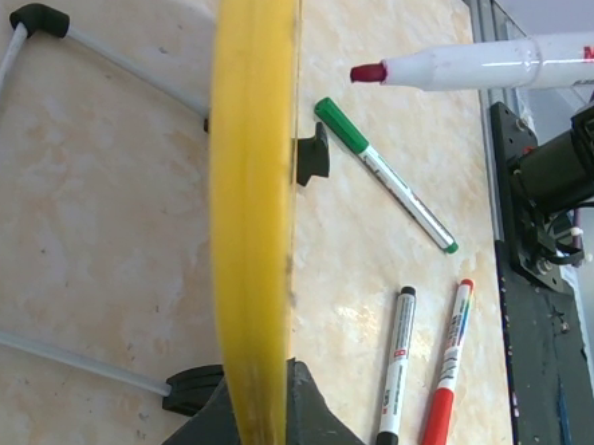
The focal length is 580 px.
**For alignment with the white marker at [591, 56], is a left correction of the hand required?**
no

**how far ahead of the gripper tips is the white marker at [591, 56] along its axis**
Looks like 3cm.

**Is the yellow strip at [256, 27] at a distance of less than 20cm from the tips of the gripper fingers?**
yes

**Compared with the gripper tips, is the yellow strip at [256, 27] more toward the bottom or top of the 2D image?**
The yellow strip at [256, 27] is nearer the top of the 2D image than the gripper tips.

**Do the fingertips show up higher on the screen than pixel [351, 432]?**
Yes.

